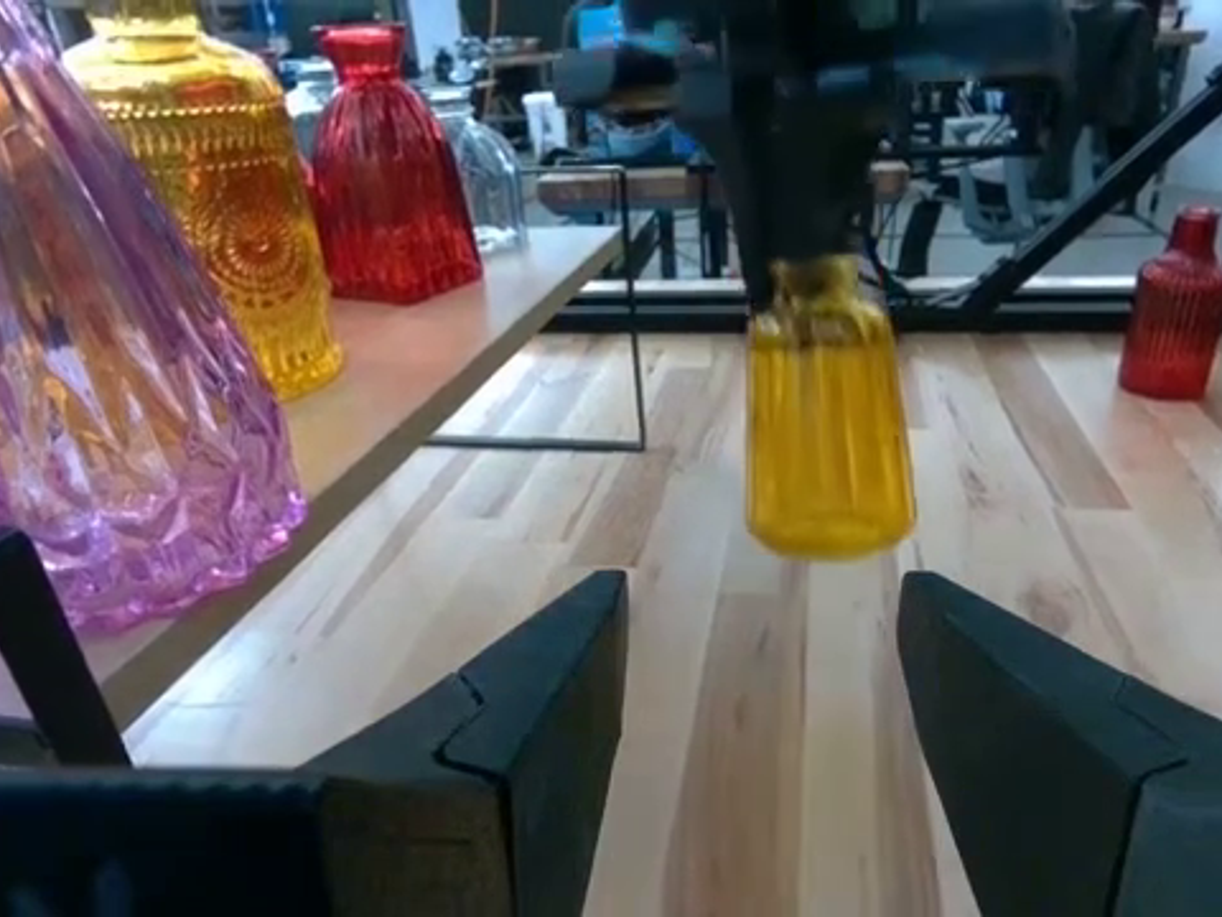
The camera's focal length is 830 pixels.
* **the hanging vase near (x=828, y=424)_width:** 5.9 cm
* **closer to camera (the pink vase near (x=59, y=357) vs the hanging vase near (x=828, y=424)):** the pink vase
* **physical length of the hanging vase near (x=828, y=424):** 11.2 cm
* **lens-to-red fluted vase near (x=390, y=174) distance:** 34.7 cm
